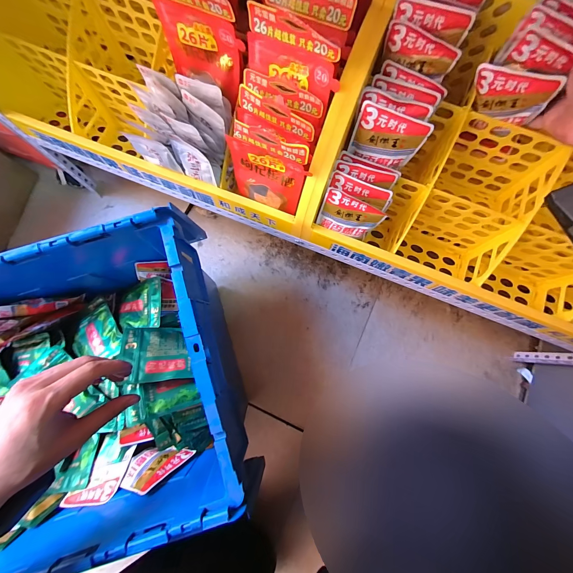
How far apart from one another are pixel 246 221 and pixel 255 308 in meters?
0.25

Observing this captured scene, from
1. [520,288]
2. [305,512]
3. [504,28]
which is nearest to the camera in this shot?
[504,28]

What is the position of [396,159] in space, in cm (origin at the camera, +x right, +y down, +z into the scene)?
(16.6, -19.2, 38.7)

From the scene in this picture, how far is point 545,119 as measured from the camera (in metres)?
0.35

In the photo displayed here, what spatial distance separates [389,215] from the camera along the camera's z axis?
49.9 centimetres

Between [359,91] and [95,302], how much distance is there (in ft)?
1.93

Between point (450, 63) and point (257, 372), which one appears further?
point (257, 372)

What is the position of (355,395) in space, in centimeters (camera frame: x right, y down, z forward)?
(17.9, 28.1, 66.4)

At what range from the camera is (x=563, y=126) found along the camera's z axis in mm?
314

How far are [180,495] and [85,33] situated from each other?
31.64 inches

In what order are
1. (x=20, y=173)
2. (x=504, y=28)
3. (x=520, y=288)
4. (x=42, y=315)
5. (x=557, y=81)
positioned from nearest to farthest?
(x=557, y=81) → (x=504, y=28) → (x=42, y=315) → (x=520, y=288) → (x=20, y=173)

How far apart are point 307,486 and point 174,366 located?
438mm

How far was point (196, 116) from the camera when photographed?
0.41 metres

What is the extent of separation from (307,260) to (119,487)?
60.5cm

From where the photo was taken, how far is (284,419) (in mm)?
645

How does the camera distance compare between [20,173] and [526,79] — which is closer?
[526,79]

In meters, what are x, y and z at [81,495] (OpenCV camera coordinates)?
(-0.323, 0.329, 0.404)

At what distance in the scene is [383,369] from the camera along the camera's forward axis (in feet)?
2.22

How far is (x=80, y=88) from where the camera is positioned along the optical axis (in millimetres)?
493

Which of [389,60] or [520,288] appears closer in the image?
[389,60]

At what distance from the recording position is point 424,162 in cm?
47.9

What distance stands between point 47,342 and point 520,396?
3.529 ft

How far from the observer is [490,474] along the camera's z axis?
0.56m
